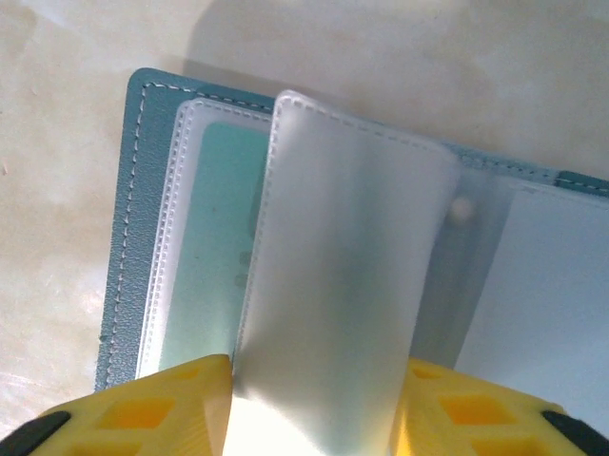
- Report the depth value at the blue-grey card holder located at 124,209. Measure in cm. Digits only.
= 9.5
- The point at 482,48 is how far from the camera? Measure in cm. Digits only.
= 8.8
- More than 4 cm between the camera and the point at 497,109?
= yes
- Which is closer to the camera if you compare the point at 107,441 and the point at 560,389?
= point at 107,441
